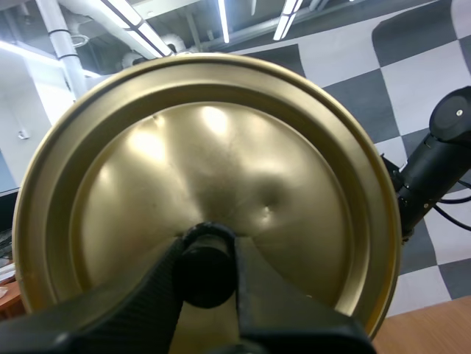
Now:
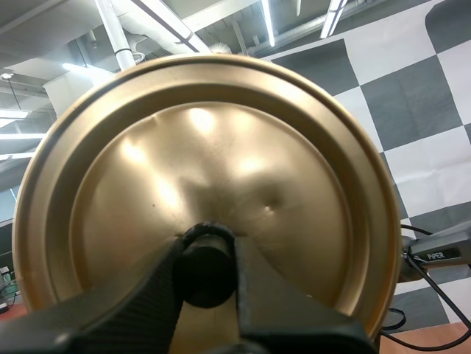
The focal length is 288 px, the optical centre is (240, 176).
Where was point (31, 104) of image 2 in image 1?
out of view
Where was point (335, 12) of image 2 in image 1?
[288, 16]
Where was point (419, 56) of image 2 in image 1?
[365, 68]
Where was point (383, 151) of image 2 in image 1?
hidden
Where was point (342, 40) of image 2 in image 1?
[296, 45]
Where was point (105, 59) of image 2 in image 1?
[40, 38]
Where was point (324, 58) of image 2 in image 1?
[278, 61]
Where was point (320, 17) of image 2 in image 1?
[274, 19]
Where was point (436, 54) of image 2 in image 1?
[380, 67]
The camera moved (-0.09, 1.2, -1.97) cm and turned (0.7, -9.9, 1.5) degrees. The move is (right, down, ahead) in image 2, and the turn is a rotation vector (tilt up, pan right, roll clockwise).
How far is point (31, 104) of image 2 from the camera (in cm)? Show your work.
Same point in image 1: out of view, so can't triangulate
Depth by eye ≈ 413.7 cm
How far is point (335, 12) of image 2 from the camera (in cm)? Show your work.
Same point in image 1: (288, 16)
Lens distortion: small
With the camera's turn undone = (288, 16) rotated by (-0.7, 9.9, -1.5) degrees = (336, 12)
Shift in x = 336 − 335 = 1 px, too small to triangulate
Depth by eye ≈ 384.0 cm
